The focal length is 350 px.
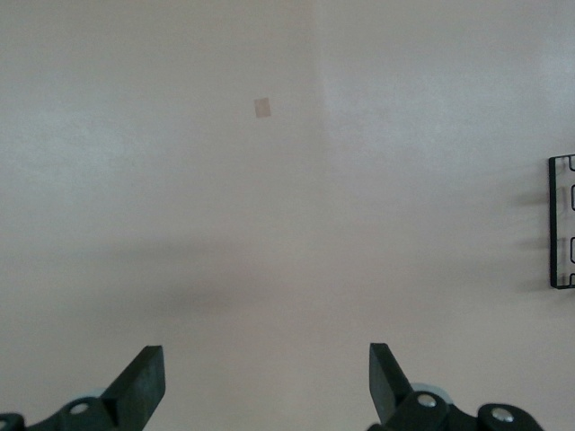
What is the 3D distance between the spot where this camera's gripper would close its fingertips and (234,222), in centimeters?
43.7

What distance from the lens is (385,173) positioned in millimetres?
577

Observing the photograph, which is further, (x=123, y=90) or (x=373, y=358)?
(x=123, y=90)

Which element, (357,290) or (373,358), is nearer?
(373,358)

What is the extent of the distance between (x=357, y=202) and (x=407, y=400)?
489mm

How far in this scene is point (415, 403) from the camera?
0.105 m

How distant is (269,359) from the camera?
622 millimetres

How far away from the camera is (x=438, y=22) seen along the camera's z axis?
0.544m

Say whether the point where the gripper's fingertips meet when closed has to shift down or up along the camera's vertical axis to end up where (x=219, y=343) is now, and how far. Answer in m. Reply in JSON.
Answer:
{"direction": "down", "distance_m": 0.159}

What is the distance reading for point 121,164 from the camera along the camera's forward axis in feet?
1.898

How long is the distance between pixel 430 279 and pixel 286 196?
288mm

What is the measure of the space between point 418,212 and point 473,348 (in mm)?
269

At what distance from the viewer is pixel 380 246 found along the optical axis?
23.35 inches

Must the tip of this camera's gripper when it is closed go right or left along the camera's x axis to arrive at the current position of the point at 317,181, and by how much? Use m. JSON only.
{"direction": "right", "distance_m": 0.056}

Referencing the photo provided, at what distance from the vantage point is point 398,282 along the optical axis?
60.1 cm

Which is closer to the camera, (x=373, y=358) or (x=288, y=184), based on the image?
(x=373, y=358)

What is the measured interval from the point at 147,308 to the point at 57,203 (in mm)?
235

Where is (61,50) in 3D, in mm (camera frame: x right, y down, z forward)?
(-368, -271, 555)

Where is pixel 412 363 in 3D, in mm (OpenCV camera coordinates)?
(220, 258, 621)

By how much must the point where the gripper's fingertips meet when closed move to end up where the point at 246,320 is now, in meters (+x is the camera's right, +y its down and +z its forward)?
(-0.067, 0.115, 0.449)

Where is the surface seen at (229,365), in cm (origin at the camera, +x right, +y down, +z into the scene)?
(-10.9, 26.4, 62.5)

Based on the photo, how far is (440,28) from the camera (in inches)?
21.45

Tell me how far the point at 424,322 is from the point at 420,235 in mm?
157

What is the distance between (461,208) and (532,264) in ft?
0.528

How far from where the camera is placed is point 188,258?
0.599 meters
